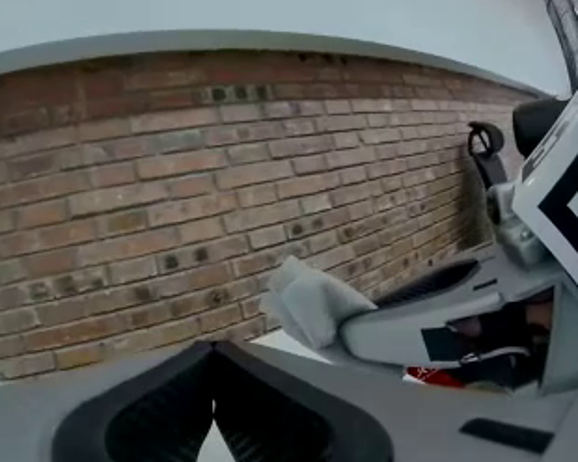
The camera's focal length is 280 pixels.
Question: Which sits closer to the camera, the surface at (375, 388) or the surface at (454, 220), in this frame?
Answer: It's the surface at (375, 388).

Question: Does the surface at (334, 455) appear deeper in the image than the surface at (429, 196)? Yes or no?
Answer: No

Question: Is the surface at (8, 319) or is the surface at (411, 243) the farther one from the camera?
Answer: The surface at (411, 243), I'd say.

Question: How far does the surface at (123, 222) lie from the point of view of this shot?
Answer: It's 57.0 centimeters away.

